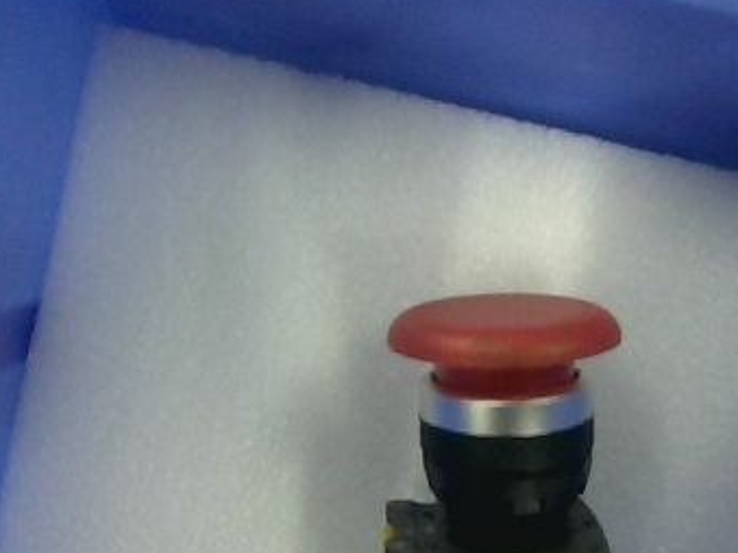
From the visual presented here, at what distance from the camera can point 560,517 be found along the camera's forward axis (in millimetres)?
201

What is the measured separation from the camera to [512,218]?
0.744 feet

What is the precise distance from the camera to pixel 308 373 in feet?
0.76

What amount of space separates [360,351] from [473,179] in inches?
1.83

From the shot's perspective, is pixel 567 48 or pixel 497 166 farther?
pixel 497 166

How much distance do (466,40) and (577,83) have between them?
2.6 cm

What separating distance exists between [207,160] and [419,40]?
0.06m

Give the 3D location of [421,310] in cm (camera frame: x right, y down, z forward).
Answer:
(1.1, 0.7, 21.4)

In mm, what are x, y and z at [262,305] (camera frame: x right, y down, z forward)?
(-24, 7, 230)

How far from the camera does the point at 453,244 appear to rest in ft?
0.75

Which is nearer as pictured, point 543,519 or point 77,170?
point 543,519

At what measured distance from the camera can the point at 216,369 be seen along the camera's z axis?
23.1 centimetres

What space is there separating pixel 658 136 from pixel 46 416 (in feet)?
0.49

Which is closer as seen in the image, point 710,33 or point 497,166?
point 710,33

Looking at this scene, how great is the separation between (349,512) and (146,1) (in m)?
0.12

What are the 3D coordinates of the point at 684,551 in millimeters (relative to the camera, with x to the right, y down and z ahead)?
(72, 63, 229)

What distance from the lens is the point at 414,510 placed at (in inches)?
8.55

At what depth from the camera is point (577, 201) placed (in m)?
0.23

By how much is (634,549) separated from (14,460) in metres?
0.14

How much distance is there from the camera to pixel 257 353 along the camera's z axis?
23.1 cm

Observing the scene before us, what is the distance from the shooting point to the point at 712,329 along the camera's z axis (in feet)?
0.74
